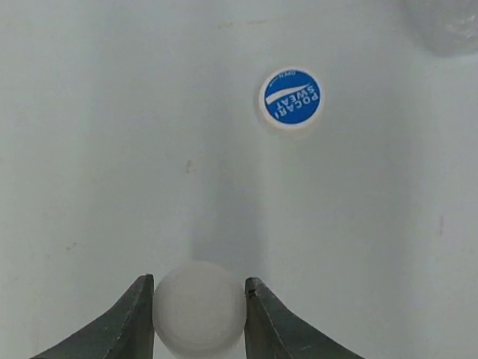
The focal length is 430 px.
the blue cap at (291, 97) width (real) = 26 mm
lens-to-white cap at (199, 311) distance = 138 mm
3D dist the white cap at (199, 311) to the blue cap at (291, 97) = 109 mm
